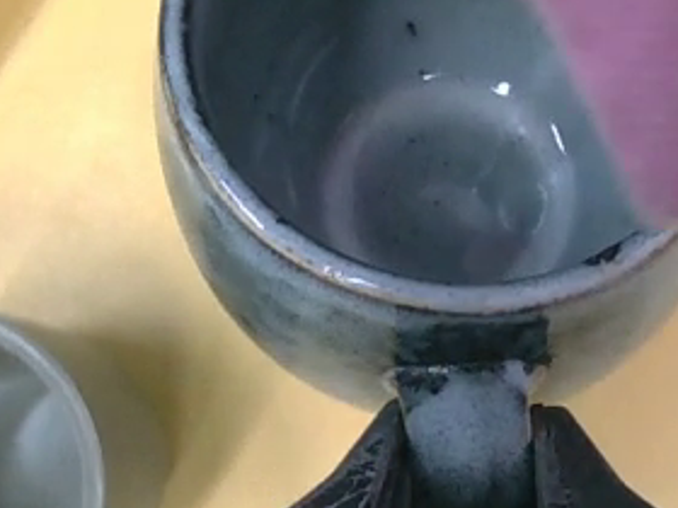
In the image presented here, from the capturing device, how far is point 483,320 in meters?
0.118

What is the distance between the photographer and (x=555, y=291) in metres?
0.115

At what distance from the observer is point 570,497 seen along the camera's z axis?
10.3 cm

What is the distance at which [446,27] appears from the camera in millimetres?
167

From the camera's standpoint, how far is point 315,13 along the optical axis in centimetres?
15.6

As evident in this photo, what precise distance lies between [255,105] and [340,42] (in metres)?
0.021

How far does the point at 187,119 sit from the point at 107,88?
0.116m

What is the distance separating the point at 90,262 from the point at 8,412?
37 mm

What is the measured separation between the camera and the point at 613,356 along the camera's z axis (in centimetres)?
13.6

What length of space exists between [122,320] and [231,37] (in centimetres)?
10.4

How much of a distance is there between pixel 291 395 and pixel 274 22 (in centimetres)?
9.6

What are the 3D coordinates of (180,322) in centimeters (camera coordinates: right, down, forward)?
(-3.5, 1.6, 22.5)

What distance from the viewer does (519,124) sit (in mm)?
172

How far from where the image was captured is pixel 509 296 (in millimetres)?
116

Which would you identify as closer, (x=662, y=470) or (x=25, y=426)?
(x=662, y=470)

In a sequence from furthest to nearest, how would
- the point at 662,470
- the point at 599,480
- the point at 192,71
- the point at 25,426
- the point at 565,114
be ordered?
the point at 25,426, the point at 662,470, the point at 565,114, the point at 192,71, the point at 599,480

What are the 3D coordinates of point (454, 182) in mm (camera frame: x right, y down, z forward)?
(21, -13, 173)

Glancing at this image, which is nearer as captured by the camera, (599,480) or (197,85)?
(599,480)

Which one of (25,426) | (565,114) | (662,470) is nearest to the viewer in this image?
(565,114)

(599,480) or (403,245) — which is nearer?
(599,480)

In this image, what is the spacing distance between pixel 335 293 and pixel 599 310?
0.034 meters

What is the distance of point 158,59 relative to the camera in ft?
0.421

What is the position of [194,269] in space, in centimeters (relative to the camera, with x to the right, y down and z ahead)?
(-3.2, 0.4, 22.6)
